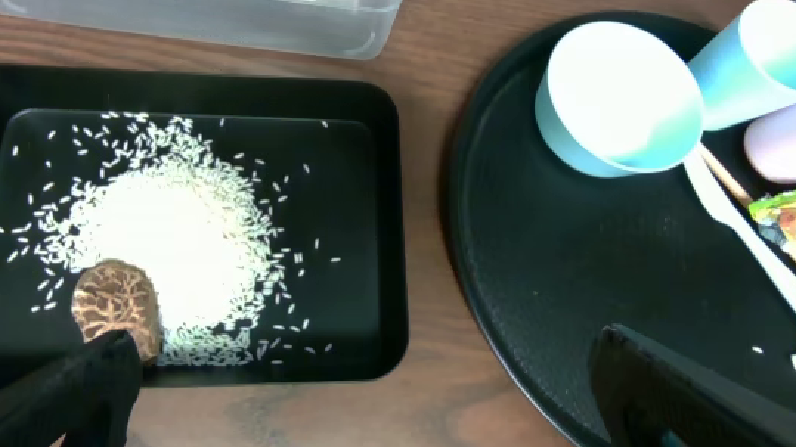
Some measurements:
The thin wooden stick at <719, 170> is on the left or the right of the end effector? Right!
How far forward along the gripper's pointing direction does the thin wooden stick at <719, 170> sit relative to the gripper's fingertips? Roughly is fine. Roughly 11 in.
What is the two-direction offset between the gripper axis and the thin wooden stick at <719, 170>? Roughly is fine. Right 11 in, then down 3 in.
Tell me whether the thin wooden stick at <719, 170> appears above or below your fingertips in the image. Above.
